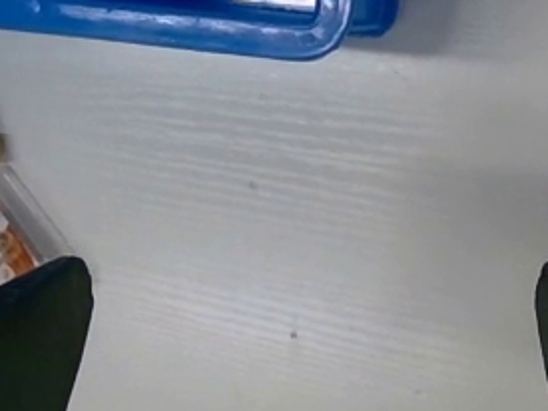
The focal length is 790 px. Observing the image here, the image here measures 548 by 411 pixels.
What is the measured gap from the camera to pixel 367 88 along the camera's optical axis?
283 millimetres

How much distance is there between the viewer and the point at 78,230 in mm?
341

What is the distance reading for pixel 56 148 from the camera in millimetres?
336

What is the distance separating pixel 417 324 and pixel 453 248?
0.110 ft

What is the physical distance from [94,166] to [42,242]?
4.1 centimetres

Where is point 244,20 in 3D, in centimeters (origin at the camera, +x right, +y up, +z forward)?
(-0.8, 4.8, 20.2)

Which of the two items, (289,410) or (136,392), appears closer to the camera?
(289,410)

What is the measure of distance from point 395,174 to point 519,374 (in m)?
0.087

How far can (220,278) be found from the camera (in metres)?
0.322

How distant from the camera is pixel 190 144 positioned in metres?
0.313

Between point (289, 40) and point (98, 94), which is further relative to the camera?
point (98, 94)

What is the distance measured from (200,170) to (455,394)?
0.132m

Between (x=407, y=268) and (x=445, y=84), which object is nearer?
(x=445, y=84)

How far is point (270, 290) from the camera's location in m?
0.315

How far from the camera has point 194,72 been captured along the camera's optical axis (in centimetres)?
30.6

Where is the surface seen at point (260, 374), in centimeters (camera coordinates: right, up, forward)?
(-0.5, -6.9, 32.5)

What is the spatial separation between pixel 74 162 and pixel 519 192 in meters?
0.181

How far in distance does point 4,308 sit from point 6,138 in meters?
0.240

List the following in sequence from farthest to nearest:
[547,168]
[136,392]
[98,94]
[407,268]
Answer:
[136,392]
[98,94]
[407,268]
[547,168]

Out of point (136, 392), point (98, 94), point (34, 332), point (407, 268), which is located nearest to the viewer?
point (34, 332)

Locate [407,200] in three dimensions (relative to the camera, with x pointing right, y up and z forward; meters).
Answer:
(0.050, 0.002, 0.287)

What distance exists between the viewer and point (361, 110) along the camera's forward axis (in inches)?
11.24

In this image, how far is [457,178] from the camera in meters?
0.278
